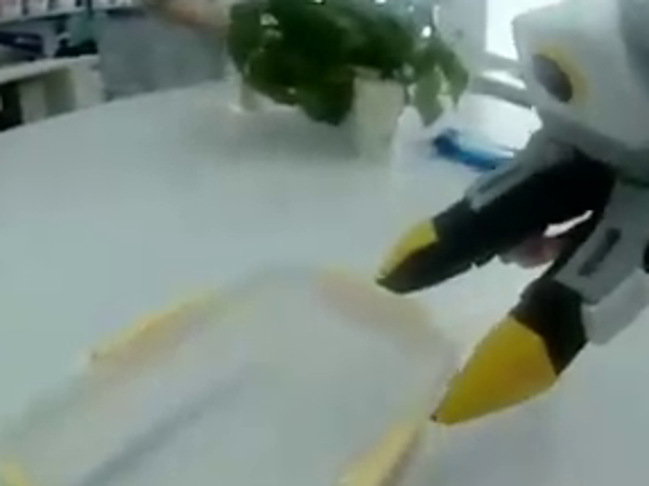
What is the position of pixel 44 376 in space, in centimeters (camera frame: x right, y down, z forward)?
(-16.4, 7.5, 24.0)

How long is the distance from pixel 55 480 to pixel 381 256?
0.317 meters

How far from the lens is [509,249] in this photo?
0.236 meters

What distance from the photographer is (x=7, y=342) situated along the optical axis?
26.2cm

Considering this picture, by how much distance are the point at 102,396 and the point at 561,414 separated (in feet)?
0.941

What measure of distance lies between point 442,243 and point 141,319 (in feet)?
0.653

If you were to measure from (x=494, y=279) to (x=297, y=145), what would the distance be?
0.405 meters

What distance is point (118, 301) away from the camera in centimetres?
31.8

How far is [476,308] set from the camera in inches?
14.57

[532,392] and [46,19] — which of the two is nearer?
[532,392]

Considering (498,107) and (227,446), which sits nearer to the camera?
(227,446)

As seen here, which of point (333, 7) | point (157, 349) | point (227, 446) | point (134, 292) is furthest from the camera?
point (333, 7)

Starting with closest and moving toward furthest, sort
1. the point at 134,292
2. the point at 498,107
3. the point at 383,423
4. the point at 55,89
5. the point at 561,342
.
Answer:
the point at 561,342, the point at 383,423, the point at 134,292, the point at 498,107, the point at 55,89

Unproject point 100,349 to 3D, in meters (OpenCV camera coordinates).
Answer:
(-0.136, 0.063, 0.266)

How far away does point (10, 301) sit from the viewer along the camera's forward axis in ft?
0.993

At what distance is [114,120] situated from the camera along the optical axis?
87.6 centimetres

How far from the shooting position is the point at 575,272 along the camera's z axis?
165mm

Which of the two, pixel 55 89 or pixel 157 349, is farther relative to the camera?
pixel 55 89

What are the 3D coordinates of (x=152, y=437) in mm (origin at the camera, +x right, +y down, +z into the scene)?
(-85, 97, 215)

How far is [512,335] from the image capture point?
16.5 centimetres

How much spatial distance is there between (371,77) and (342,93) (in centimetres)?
4.9

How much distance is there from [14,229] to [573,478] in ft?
1.705

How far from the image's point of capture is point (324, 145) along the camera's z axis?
743 millimetres
